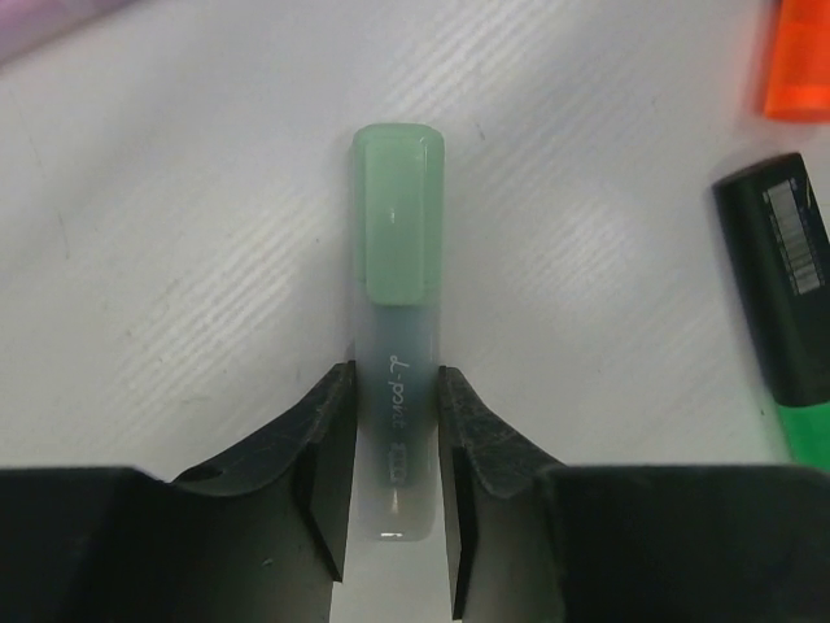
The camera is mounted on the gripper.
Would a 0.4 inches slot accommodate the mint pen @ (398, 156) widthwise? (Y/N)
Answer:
N
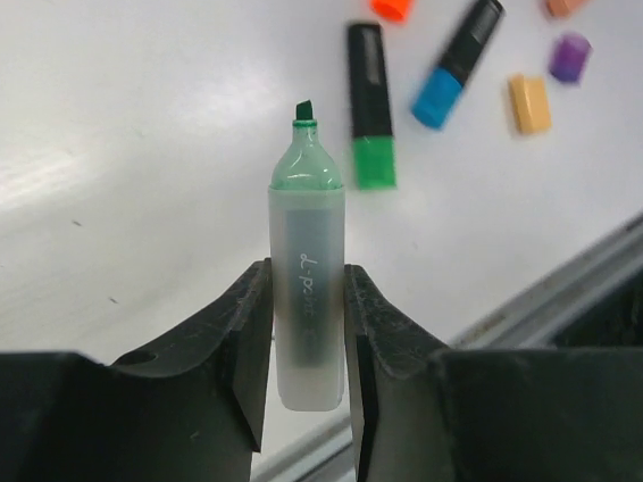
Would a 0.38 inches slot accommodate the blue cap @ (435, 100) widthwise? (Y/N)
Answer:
N
